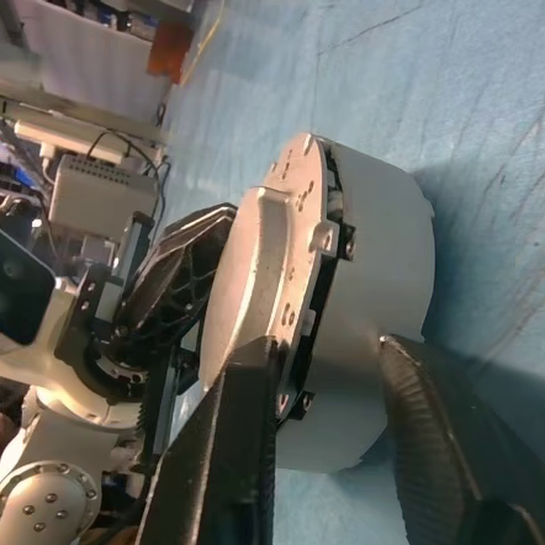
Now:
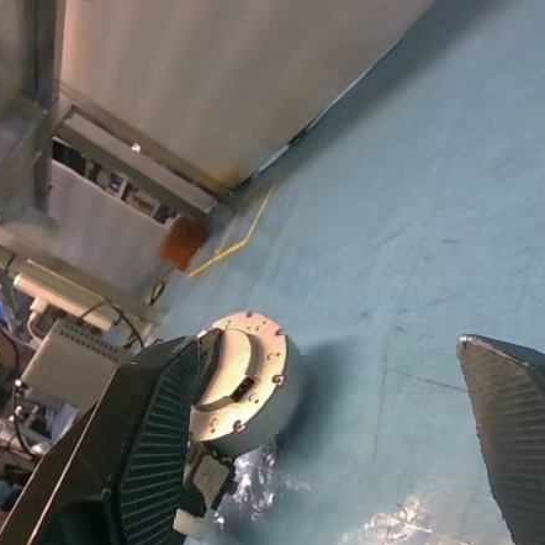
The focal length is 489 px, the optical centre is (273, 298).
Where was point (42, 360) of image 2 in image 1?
[60, 196]
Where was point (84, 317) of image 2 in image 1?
[92, 152]
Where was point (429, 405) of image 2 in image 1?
[354, 55]
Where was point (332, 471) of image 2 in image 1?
hidden
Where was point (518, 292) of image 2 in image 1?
out of view
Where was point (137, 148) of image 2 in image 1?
out of view
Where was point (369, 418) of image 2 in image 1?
[310, 104]
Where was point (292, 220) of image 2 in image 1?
out of view
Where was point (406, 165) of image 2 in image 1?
out of view
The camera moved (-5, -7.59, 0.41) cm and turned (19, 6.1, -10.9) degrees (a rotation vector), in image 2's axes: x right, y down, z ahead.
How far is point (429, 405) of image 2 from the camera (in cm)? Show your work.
Same point in image 1: (354, 55)
Lens distortion: small
With the camera's turn undone = (354, 55) rotated by (-19, -6.1, 10.9) degrees = (321, 248)
Disparity in y = 248 - 405 = -157 px
Pixels from centre = 248 - 298 = -50 px
Depth = (focal length * move down - pixels from centre * move ahead) / disparity = (489 * (-7.59) - (-50) * 0.41) / (-157) = (-3711.51 - (-20.5)) / (-157) = -3691.01 / (-157) = 23.5 cm
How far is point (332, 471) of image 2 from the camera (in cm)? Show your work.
Same point in image 1: hidden, so can't triangulate
Depth ~ 26.8 cm
